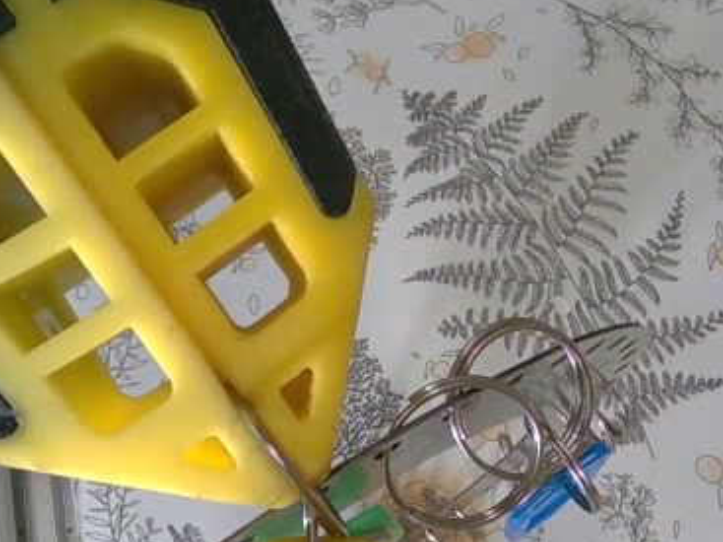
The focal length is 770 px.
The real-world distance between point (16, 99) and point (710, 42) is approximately 30 cm.
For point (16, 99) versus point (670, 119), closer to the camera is point (16, 99).
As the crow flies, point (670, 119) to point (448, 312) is 11 cm.
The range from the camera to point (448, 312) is 27 cm.
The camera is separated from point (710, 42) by 31 cm.
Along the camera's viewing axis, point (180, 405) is 8 cm out.
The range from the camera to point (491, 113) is 30 cm.
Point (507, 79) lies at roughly 31 cm from the camera.
